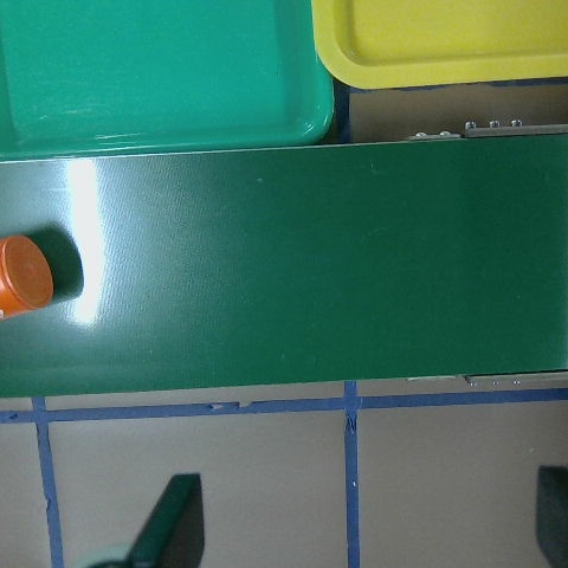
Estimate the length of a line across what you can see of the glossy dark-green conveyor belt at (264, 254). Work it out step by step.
Real size ≈ 14.6 cm
Edge pixels: (260, 150), (271, 382)
Size in pixels = √((271 - 260)² + (382 - 150)²) = 232 px
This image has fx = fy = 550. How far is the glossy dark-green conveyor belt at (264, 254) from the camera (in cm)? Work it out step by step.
Distance from the camera = focal length × real size / size in pixels = 550 × 14.6 / 232 = 34.6 cm
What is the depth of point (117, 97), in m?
0.393
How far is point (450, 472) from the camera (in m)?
0.444
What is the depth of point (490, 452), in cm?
44.1
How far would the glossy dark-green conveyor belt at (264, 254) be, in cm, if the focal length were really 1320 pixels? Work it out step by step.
Distance from the camera = focal length × real size / size in pixels = 1320 × 14.6 / 232 = 83.1 cm
